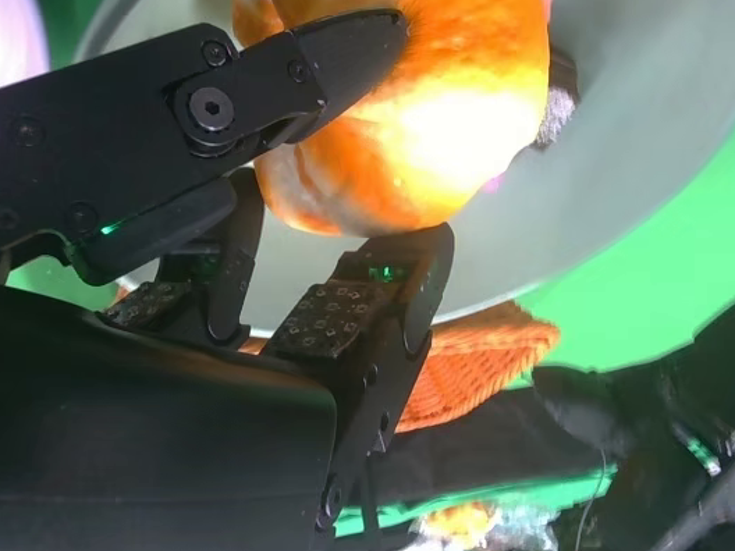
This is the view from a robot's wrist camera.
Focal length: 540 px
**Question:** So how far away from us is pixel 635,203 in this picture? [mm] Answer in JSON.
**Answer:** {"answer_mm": 208}

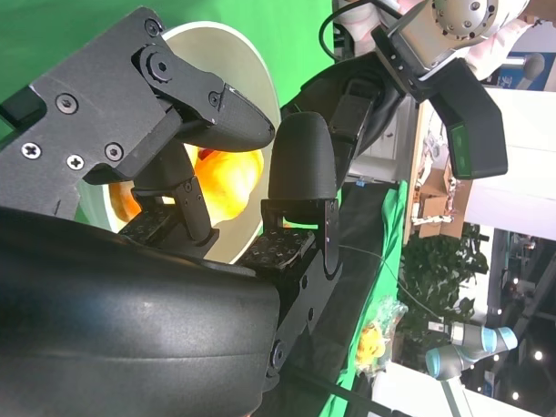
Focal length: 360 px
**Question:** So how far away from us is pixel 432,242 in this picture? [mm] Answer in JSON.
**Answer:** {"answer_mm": 4126}

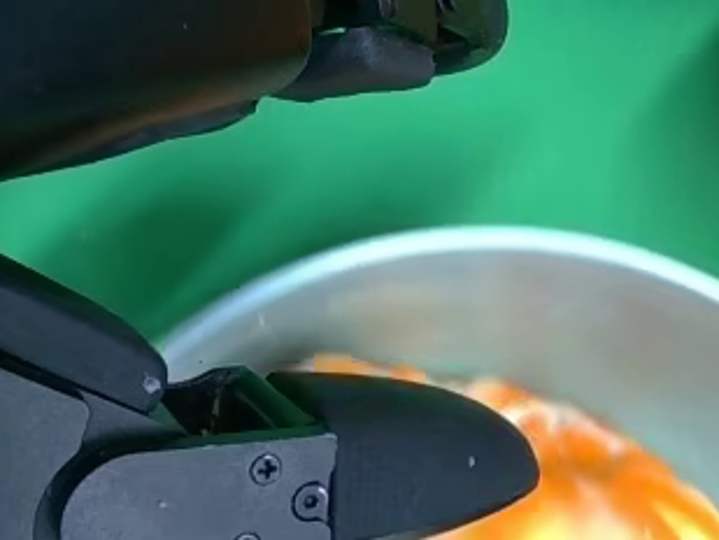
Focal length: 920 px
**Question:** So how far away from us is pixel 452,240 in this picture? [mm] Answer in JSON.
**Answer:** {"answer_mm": 211}

